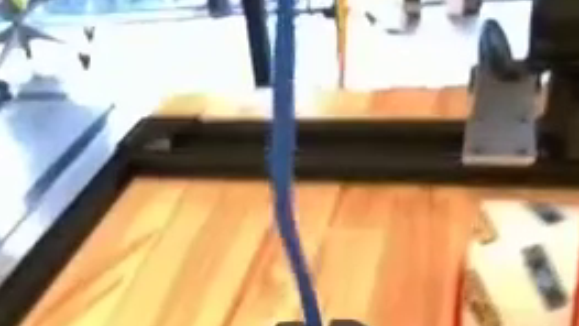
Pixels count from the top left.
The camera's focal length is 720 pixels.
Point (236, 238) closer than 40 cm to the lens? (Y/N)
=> N
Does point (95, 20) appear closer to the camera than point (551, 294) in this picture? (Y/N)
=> N
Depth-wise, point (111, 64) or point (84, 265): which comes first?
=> Point (84, 265), by the look of it.
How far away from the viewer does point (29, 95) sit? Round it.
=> 319 cm or so.
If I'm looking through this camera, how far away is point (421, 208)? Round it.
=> Somewhere near 54 cm.
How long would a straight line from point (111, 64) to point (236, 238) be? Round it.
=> My estimate is 301 cm.
